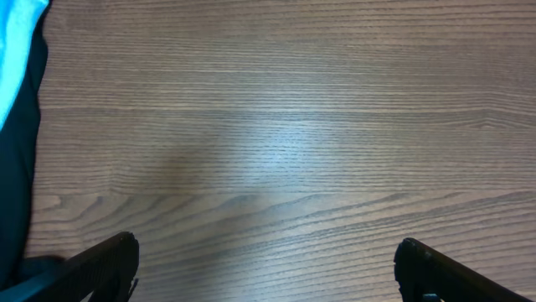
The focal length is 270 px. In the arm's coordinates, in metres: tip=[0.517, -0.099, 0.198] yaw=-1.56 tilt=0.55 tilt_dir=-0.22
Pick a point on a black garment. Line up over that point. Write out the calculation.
Black garment: pixel (21, 126)
Going straight down, the gripper lands at: (242, 198)
Offset right in the image ≈ -0.214 m
Offset up in the image ≈ 0.069 m
Image right, in the arm's axes = (cos(yaw), sin(yaw)) = (cos(-1.56), sin(-1.56)) = (0.011, -1.000)
Image up, in the arm's axes = (-sin(yaw), cos(yaw)) = (1.000, 0.011)
Move = offset right · image right + offset up · image up = -0.214 · (0.011, -1.000) + 0.069 · (1.000, 0.011) = (0.067, 0.215) m
Goal = tip + move = (0.517, -0.099) + (0.067, 0.215) = (0.584, 0.116) m
Distance to move = √(0.067² + 0.215²) = 0.225 m
Lined up already (within 0.02 m)? 0.225 ≥ 0.02, so no
